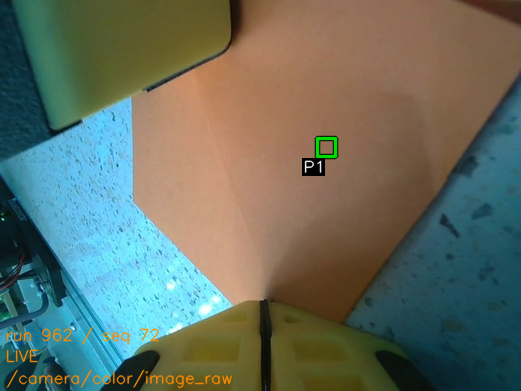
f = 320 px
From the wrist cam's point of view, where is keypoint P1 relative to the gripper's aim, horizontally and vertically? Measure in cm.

Right by 1.1 centimetres, then up by 5.3 centimetres

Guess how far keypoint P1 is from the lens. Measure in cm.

6.3 centimetres

